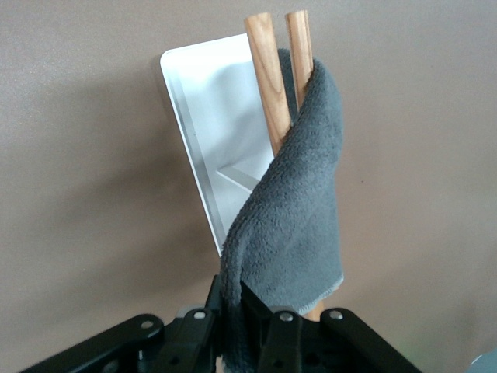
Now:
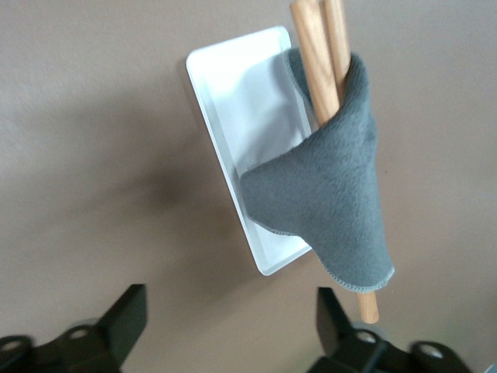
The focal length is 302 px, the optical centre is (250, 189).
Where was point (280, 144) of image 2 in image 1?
[253, 145]
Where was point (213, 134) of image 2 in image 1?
[184, 131]
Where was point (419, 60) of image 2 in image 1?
[405, 73]
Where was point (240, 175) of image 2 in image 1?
[209, 172]
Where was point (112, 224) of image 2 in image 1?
[77, 209]
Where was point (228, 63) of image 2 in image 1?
[203, 63]
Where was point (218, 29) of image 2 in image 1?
[196, 28]
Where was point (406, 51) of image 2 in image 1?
[392, 64]
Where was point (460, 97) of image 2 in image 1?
[446, 113]
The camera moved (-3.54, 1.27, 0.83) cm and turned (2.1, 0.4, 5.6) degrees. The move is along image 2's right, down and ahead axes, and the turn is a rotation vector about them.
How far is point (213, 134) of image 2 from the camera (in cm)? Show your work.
Same point in image 1: (184, 131)
Lens distortion: small
With the camera's turn undone = (184, 131) rotated by (-2.1, -0.4, -5.6) degrees = (177, 149)
Shift in x = 177 − 213 = -36 px
Pixels from centre = 177 − 250 = -73 px
Depth = (focal length × move right − pixels from centre × move ahead) / shift = (302 × (-3.54) − (-73) × 0.83) / (-36) = (-1069.08 − (-60.59)) / (-36) = -1008.49 / (-36) = 28.0 cm
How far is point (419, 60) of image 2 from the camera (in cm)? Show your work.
Same point in image 1: (405, 73)
Lens distortion: small
With the camera's turn undone = (405, 73) rotated by (-2.1, -0.4, -5.6) degrees = (389, 72)
Shift in x = 389 − 419 = -30 px
Pixels from centre = 389 − 250 = 139 px
Depth = (focal length × move right − pixels from centre × move ahead) / shift = (302 × (-3.54) − 139 × 0.83) / (-30) = (-1069.08 − 115.37) / (-30) = -1184.45 / (-30) = 39.5 cm
